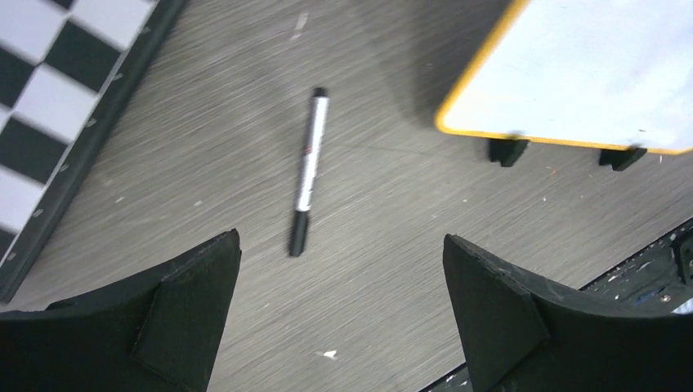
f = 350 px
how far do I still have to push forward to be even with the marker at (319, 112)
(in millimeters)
151 millimeters

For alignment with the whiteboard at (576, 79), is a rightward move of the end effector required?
yes

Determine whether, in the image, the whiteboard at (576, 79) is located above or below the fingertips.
above

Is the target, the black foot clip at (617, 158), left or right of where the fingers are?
right

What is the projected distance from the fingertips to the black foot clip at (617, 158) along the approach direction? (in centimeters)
18.0 centimeters

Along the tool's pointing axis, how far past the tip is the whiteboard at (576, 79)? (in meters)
0.145 meters

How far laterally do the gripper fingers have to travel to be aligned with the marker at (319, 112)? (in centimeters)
left: 1.9 centimeters

